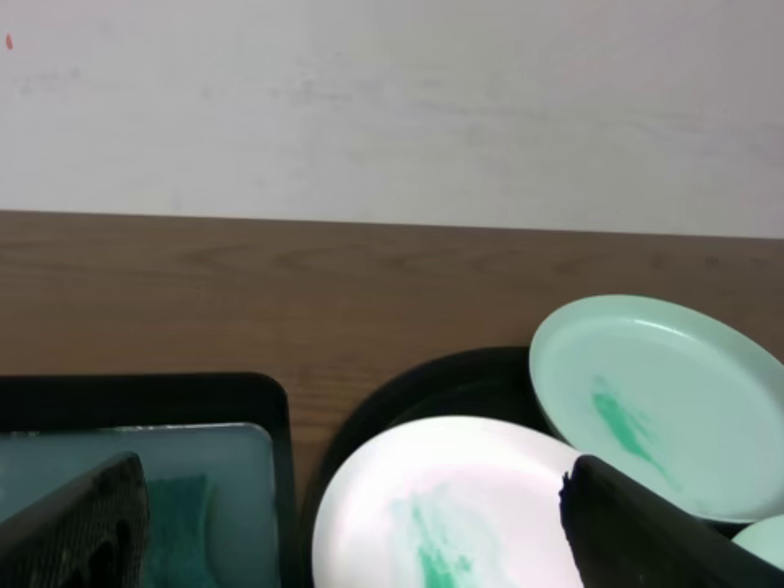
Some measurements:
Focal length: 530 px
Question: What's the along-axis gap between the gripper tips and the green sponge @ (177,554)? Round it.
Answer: 0.09 metres.

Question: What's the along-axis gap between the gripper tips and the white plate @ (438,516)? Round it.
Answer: 0.13 metres.

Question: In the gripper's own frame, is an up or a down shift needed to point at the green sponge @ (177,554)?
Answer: Down.

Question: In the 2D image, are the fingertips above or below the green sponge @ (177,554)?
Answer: Above.

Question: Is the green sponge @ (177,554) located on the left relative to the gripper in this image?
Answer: Yep.

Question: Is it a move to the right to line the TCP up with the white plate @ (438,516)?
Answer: Yep.

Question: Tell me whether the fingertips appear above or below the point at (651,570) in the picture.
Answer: Above.

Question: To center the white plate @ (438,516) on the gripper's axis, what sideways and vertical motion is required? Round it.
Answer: 0.04 metres right, 0.16 metres down.

